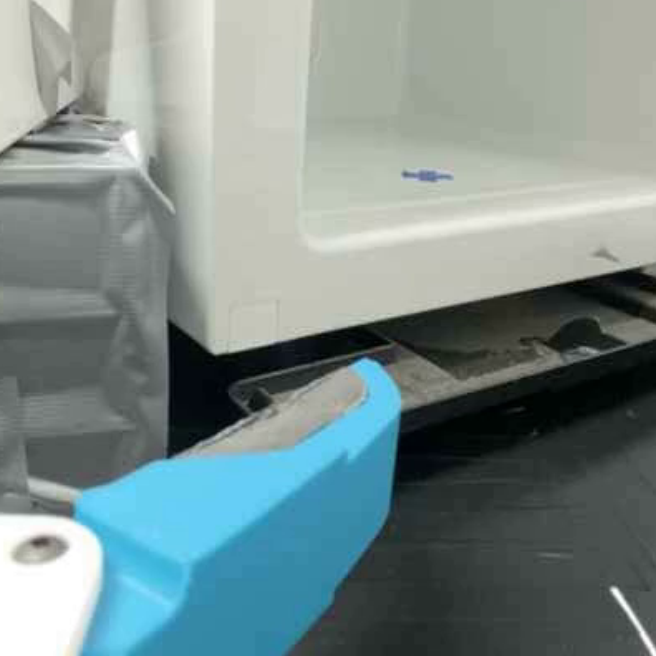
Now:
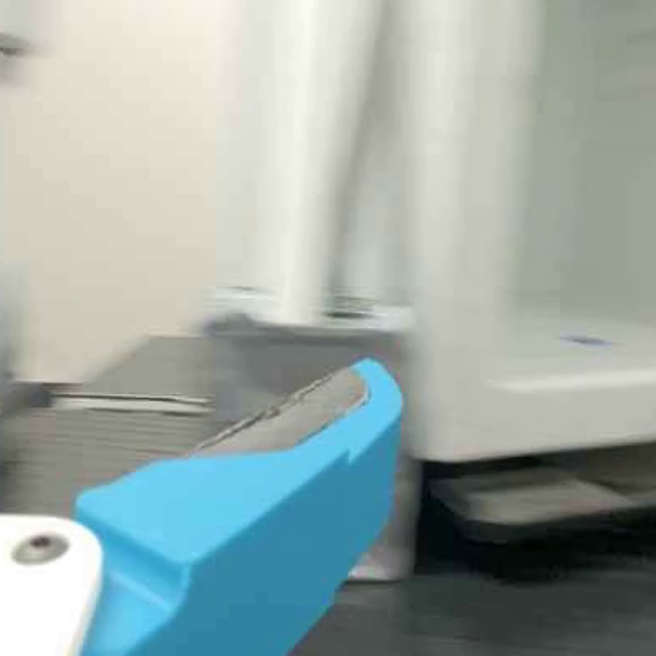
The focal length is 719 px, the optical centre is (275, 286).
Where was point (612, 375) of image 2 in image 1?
[454, 220]
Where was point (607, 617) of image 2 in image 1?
[438, 549]
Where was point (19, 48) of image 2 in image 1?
out of view
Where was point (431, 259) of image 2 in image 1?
[205, 55]
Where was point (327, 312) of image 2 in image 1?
[30, 142]
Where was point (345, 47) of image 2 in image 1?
out of view
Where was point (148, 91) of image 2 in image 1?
out of view
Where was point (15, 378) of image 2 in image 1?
out of view
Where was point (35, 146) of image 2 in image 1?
out of view
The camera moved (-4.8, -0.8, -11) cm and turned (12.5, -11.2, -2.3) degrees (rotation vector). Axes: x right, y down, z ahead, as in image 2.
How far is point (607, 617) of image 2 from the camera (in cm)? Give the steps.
Match in image 1: (438, 549)
Lens distortion: small
Without the rotation = (438, 549) rotated by (-12.5, 11.2, 2.3) degrees = (609, 785)
Shift in y = 785 − 617 = 168 px
Pixels from centre = 785 − 286 = 499 px
Depth = (focal length × move down − pixels from centre × move ahead) / shift = (719 × (-0.8) − 499 × (-11)) / 168 = (-575.2 − (-5489)) / 168 = 4913.8 / 168 = 29.2 cm
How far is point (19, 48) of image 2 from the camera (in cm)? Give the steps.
Match in image 1: out of view, so can't triangulate
Depth ≈ 31.4 cm
